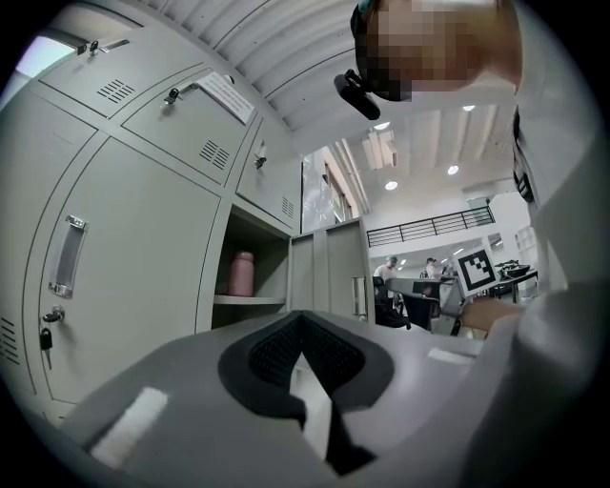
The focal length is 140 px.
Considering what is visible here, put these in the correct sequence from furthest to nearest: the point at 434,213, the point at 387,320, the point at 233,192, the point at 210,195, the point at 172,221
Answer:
the point at 434,213 → the point at 387,320 → the point at 233,192 → the point at 210,195 → the point at 172,221

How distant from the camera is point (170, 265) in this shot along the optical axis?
0.187 metres

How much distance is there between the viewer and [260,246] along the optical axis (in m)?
0.598

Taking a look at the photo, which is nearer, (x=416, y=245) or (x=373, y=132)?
(x=373, y=132)

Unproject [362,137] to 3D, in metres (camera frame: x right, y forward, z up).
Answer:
(1.761, 3.534, 3.085)

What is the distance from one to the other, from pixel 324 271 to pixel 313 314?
298 mm

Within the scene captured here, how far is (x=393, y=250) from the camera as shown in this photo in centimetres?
534.4

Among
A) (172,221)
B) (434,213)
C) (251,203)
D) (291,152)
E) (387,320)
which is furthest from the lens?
(434,213)

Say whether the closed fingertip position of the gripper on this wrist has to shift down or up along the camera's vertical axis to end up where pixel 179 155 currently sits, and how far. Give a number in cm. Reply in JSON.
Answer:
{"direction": "up", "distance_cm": 22.8}

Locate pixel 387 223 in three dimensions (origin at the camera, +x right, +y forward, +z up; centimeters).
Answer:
(361.9, 563.9, 79.0)

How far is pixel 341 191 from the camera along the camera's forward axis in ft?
16.949

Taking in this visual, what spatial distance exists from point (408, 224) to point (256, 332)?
6678 mm

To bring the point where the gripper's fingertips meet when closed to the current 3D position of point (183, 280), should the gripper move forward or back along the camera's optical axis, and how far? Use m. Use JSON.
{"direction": "forward", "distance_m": 0.092}

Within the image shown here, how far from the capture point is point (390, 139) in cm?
352.6

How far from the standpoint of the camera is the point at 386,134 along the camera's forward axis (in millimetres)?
3417

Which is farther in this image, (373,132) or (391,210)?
(391,210)

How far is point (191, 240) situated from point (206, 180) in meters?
0.136

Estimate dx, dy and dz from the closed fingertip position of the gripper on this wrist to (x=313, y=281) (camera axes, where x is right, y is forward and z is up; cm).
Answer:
(2.1, 30.0, -6.3)

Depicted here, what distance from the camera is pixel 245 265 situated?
0.419 meters

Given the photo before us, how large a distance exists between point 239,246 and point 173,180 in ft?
1.376

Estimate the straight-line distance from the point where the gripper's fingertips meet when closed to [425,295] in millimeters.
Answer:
221

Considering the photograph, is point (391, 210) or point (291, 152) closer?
point (291, 152)

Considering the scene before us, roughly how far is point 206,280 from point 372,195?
6.943m

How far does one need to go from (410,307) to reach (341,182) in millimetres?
5162

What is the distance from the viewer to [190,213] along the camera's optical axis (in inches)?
9.04

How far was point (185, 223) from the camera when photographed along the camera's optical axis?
0.220 metres

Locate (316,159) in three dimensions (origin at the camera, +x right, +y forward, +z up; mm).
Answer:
(255, 2429, 1514)
